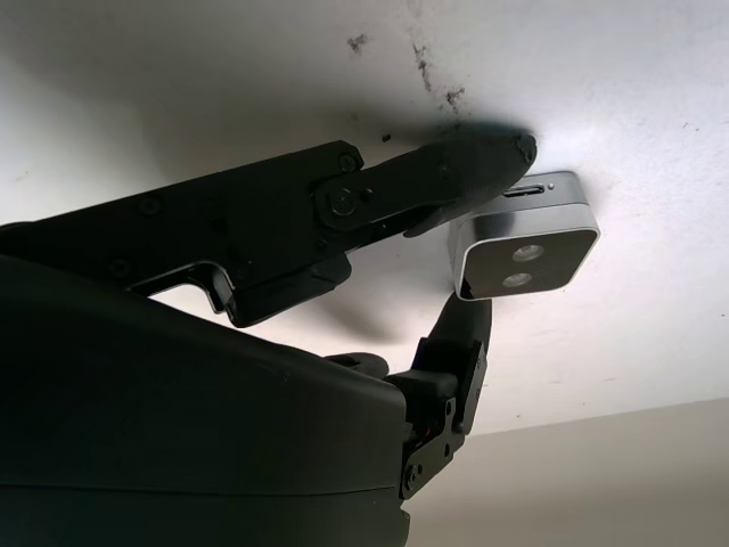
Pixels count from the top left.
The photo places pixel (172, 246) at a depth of 7.3 cm.
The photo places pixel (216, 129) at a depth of 12.0 cm.
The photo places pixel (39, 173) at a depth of 12.8 cm.
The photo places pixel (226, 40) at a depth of 10.0 cm.
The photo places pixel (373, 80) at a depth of 11.4 cm.
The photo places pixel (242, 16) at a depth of 9.6 cm.
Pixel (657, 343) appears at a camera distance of 30.9 cm.
